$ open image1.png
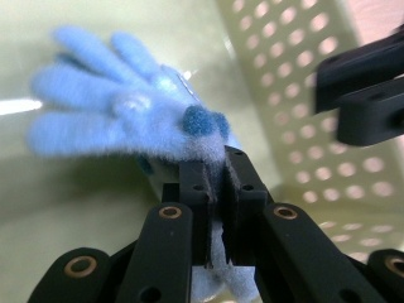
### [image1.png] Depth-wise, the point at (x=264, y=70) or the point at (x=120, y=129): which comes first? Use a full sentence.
For the point at (x=264, y=70) versus the point at (x=120, y=129), closer to the camera is the point at (x=120, y=129).

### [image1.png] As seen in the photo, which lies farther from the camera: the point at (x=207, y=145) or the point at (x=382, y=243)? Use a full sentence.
Comparing how far the point at (x=207, y=145) and the point at (x=382, y=243) are from the camera, the farther is the point at (x=382, y=243).

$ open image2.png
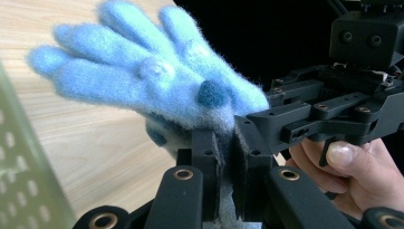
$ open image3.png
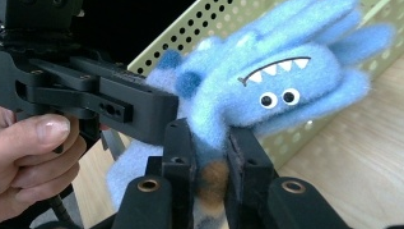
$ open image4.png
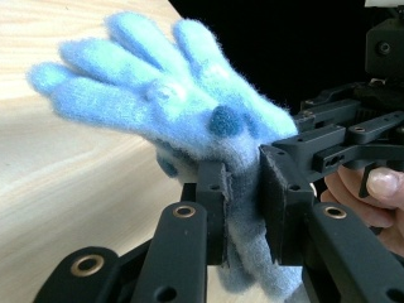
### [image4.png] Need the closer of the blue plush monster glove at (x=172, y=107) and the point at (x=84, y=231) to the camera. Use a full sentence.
In the depth comparison of the blue plush monster glove at (x=172, y=107) and the point at (x=84, y=231), the closer one is the blue plush monster glove at (x=172, y=107).

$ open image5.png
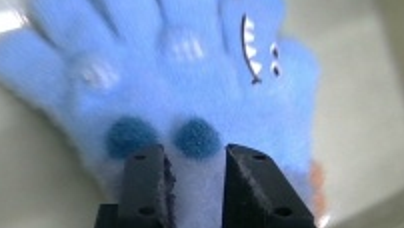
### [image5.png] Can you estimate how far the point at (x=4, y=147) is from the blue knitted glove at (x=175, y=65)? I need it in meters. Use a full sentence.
The real-world distance between the blue knitted glove at (x=175, y=65) and the point at (x=4, y=147) is approximately 0.060 meters.

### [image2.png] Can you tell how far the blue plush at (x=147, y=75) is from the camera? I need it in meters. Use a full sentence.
The blue plush at (x=147, y=75) lies at roughly 0.089 meters from the camera.

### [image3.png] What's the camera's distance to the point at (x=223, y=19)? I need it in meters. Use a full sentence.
From the look of it, the point at (x=223, y=19) is 0.384 meters from the camera.

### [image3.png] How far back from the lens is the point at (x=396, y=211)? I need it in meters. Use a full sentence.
The image puts the point at (x=396, y=211) at a depth of 0.204 meters.

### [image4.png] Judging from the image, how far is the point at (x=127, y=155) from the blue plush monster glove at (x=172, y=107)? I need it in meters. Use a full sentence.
The segment joining the point at (x=127, y=155) and the blue plush monster glove at (x=172, y=107) has a length of 0.178 meters.

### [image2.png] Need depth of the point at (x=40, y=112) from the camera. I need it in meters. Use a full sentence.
The point at (x=40, y=112) lies at roughly 0.226 meters from the camera.

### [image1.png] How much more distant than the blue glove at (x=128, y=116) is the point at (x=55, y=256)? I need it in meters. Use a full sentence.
Measured from the camera, the point at (x=55, y=256) sits behind the blue glove at (x=128, y=116) by 0.042 meters.

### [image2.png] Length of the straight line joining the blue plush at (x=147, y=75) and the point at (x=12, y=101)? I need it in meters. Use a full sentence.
Going straight from the blue plush at (x=147, y=75) to the point at (x=12, y=101) covers 0.093 meters.

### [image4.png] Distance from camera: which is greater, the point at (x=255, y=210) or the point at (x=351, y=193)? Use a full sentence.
Of the point at (x=255, y=210) and the point at (x=351, y=193), the more remote from the camera is the point at (x=351, y=193).

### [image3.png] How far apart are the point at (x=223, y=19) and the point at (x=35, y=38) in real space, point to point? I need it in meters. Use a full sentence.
The point at (x=35, y=38) lies at a distance from the point at (x=223, y=19) of about 0.271 meters.

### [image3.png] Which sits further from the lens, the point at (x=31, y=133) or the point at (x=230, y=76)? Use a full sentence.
For the point at (x=230, y=76) versus the point at (x=31, y=133), the deeper object is the point at (x=31, y=133).

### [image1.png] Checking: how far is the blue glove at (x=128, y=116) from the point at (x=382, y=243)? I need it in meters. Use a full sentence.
The Euclidean distance from the blue glove at (x=128, y=116) to the point at (x=382, y=243) measures 0.145 meters.

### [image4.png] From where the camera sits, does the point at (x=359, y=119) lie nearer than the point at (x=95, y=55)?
No

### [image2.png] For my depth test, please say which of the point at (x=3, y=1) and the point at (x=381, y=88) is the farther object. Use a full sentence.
Of the point at (x=3, y=1) and the point at (x=381, y=88), the more remote from the camera is the point at (x=3, y=1).

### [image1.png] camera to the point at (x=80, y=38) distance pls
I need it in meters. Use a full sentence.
The camera sees the point at (x=80, y=38) at a depth of 0.104 meters.

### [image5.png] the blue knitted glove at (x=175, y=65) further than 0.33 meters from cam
No

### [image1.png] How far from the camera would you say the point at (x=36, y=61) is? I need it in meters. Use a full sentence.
The image puts the point at (x=36, y=61) at a depth of 0.139 meters.

